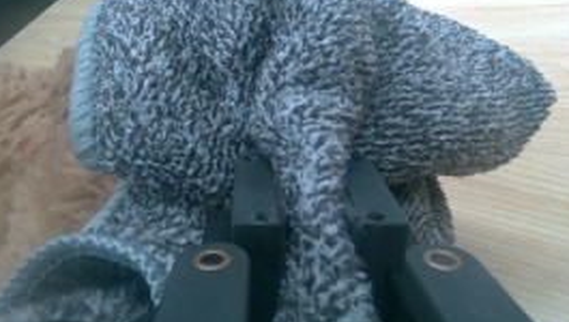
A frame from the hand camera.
Depth of the point at (162, 61) from the viewer? A rough figure will do.
Answer:
Measured from the camera, the point at (162, 61) is 10 cm away.
Nearer to camera: the point at (368, 144), or the point at (486, 7)?
Answer:
Checking the point at (368, 144) against the point at (486, 7), the one with less depth is the point at (368, 144).
Which is at less depth: the point at (280, 35) or the point at (503, 235)?
Answer:
Looking at the point at (280, 35) and the point at (503, 235), the camera sits closer to the point at (280, 35).
Say how far the point at (329, 129) is from the point at (486, 7). A rough figure will do.
Answer:
The straight-line distance between the point at (329, 129) and the point at (486, 7) is 25 cm.
